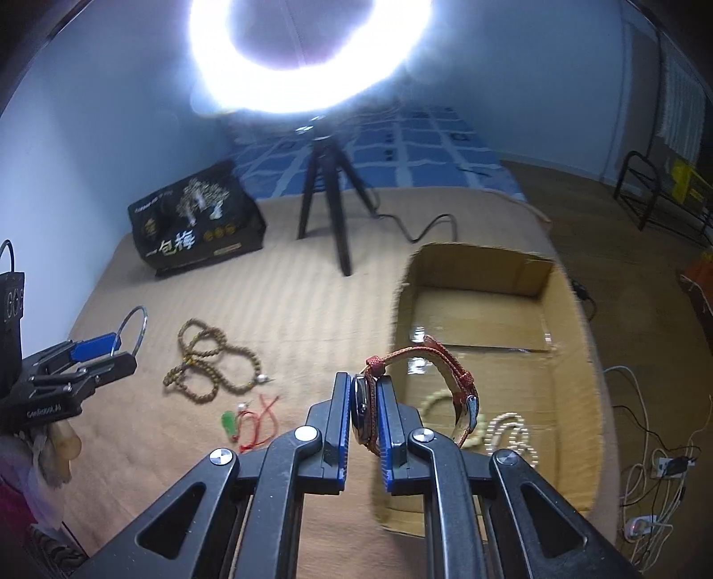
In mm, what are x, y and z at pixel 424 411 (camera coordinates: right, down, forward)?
(58, 91, 226)

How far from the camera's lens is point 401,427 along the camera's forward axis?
0.262 feet

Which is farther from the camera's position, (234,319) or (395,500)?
(234,319)

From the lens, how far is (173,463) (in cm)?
21.6

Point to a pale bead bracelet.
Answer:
(435, 399)

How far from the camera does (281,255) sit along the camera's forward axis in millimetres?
402

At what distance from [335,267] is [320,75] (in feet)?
0.815

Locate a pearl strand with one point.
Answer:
[516, 431]

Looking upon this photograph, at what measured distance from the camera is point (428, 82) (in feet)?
3.450

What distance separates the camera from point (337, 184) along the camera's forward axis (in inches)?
12.30

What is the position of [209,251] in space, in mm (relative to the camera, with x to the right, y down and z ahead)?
(-245, -95, 396)

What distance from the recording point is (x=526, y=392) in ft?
0.730

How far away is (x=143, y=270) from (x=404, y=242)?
0.527m

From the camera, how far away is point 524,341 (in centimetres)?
25.4

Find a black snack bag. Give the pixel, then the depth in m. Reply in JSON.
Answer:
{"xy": [196, 227], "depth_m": 0.371}

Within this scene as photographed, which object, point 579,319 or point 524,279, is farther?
point 524,279

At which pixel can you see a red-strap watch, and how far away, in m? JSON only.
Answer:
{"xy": [446, 361], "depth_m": 0.131}

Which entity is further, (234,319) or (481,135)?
(481,135)

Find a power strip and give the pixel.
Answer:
[646, 526]

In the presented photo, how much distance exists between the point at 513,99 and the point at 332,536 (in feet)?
5.991

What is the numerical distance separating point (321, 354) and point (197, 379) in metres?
0.159

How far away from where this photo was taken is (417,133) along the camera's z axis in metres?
0.765

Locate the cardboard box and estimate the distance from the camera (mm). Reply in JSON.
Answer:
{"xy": [575, 401], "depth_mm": 178}
